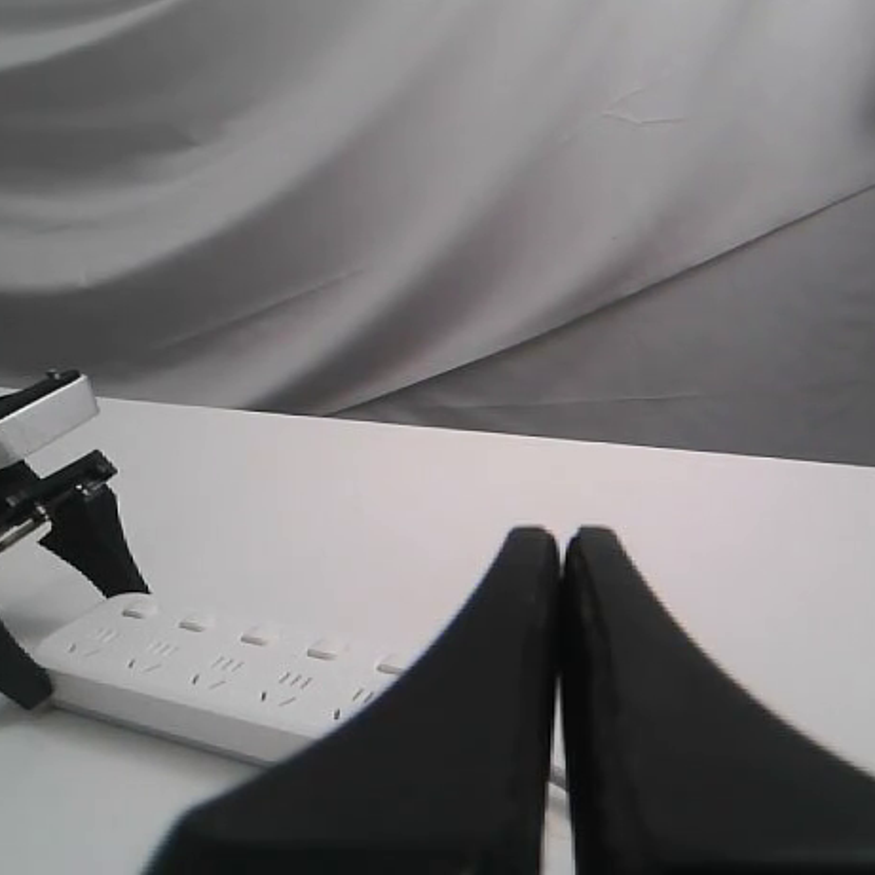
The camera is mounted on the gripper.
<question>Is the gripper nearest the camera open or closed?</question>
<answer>Closed</answer>
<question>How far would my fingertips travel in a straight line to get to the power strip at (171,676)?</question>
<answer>about 0.407 m</answer>
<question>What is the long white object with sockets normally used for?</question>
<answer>Powering several electrical devices</answer>
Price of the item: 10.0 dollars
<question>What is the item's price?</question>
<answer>10.0 dollars</answer>
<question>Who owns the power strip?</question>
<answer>Can't tell from the photo</answer>
